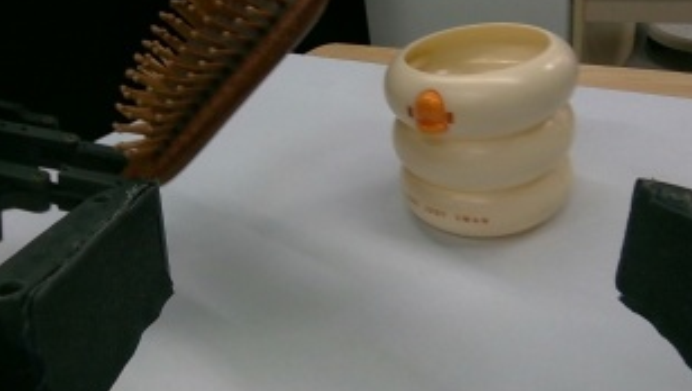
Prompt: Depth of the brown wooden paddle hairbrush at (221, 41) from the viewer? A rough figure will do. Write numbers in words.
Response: Twenty centimetres

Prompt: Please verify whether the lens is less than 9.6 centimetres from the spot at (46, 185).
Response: No

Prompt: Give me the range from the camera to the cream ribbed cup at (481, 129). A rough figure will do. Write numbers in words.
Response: Twenty-four centimetres

